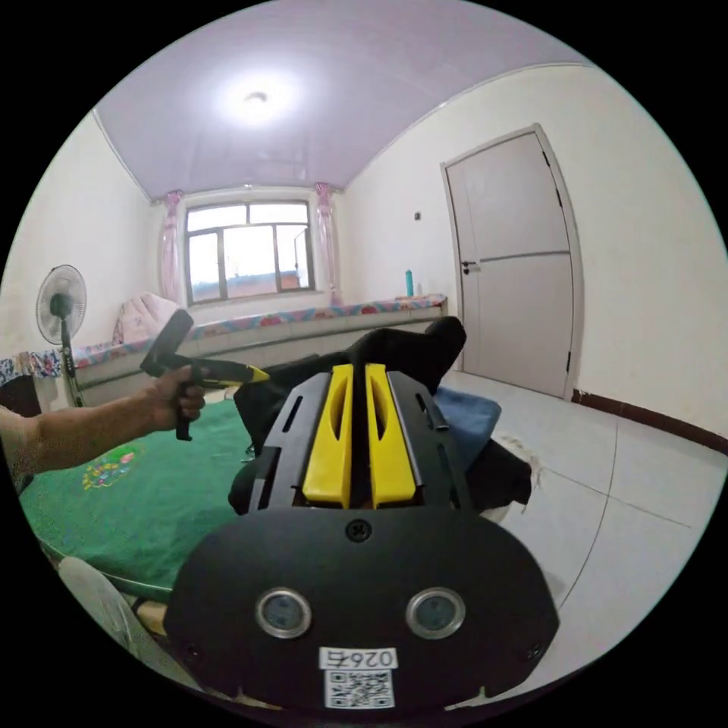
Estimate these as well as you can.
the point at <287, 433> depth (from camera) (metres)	0.08
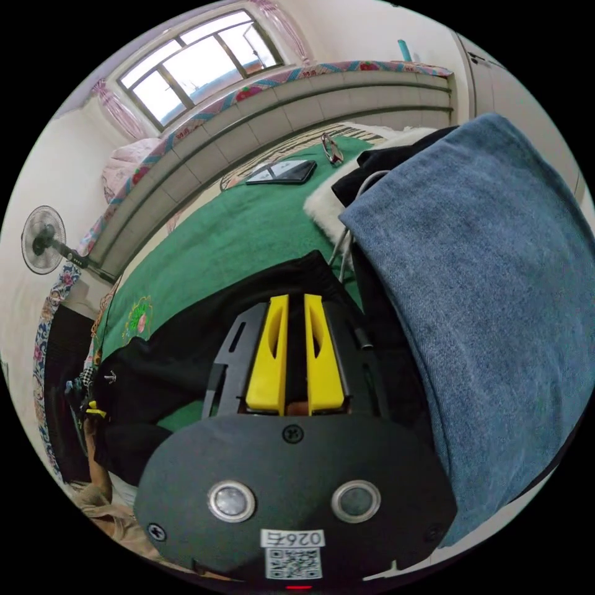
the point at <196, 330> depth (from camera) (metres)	0.27
